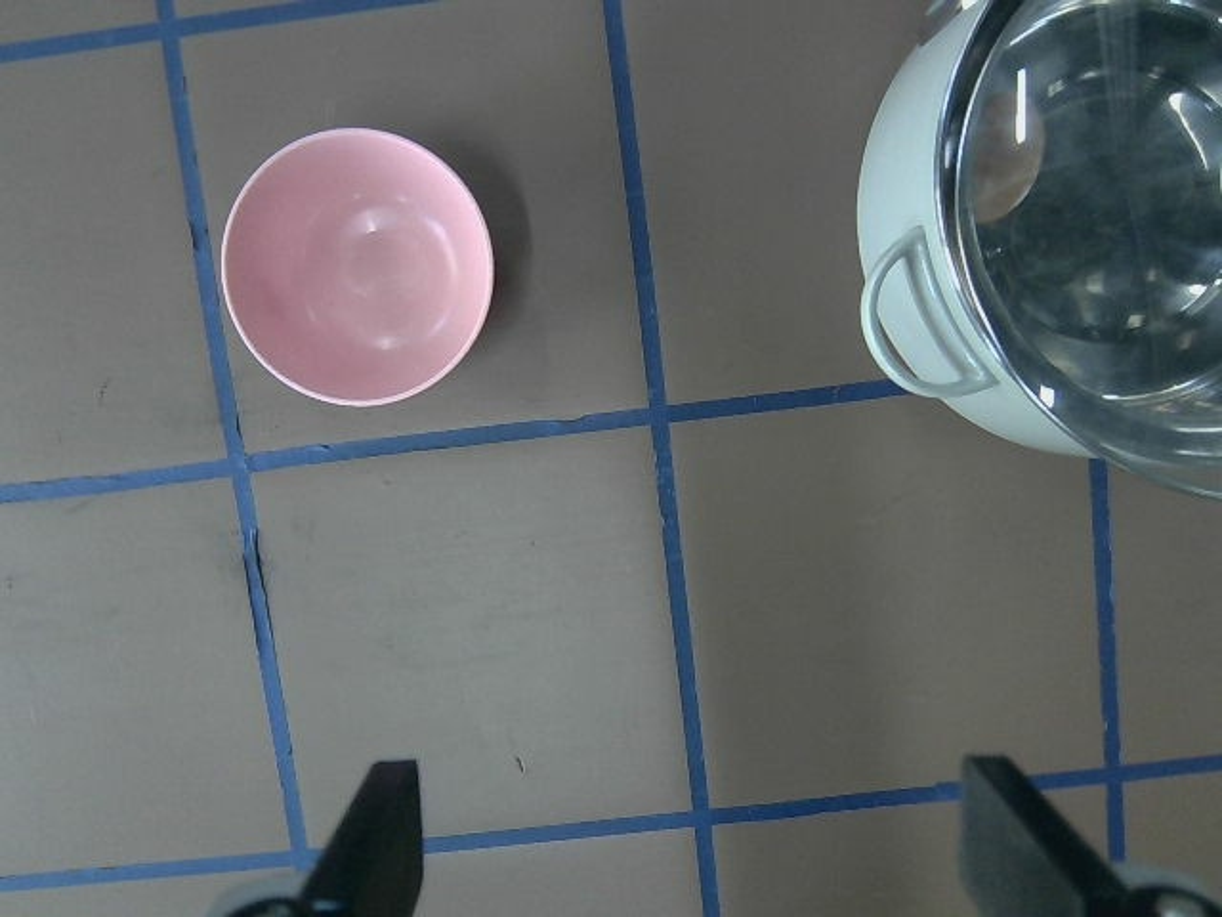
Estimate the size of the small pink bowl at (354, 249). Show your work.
Actual span ≈ 13.4 cm
Edge pixels: (357, 128), (357, 404)
Apparent span = 404 - 128 = 276 px
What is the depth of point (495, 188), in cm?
48.1
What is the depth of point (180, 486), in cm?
50.4
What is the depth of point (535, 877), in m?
0.52
